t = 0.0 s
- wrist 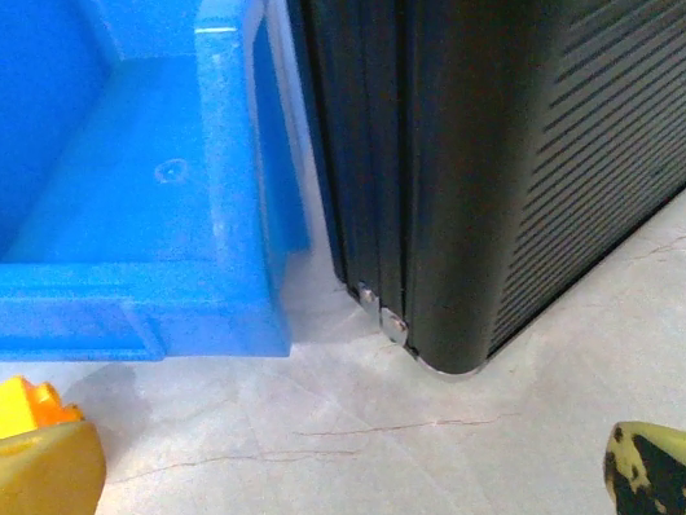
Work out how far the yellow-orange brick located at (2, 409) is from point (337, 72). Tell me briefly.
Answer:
Approximately 13.5 cm.
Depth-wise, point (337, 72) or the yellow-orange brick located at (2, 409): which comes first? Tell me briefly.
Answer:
Point (337, 72) sits closer.
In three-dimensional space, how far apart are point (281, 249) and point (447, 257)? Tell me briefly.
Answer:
approx 9.9 cm
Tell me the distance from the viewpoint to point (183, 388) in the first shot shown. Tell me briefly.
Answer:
I'd estimate 18.1 cm.
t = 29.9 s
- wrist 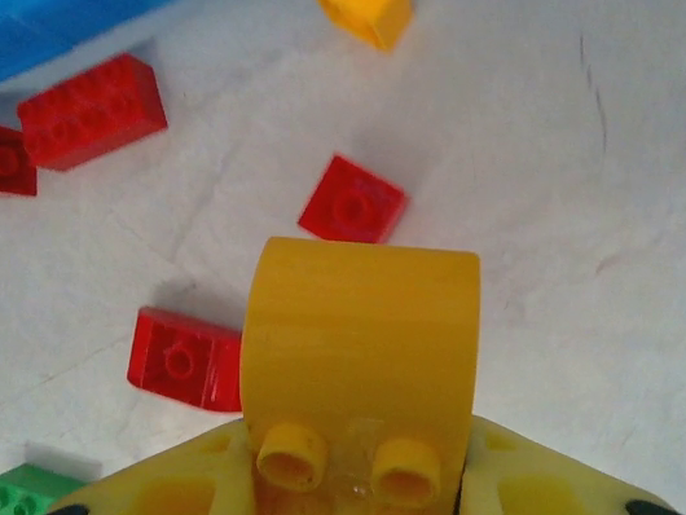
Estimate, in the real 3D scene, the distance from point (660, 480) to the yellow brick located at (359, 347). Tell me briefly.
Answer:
I get 17.8 cm.
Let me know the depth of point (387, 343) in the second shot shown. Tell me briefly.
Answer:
About 7.0 cm.
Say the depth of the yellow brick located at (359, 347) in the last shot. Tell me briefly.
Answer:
That's 7.1 cm.
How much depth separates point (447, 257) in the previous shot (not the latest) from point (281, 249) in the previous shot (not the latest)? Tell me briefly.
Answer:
My estimate is 8.6 cm.
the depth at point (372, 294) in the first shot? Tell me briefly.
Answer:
16.1 cm, roughly.
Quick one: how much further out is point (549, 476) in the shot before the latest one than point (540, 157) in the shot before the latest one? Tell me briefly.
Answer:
Point (549, 476) in the shot before the latest one is farther by 5.4 cm.
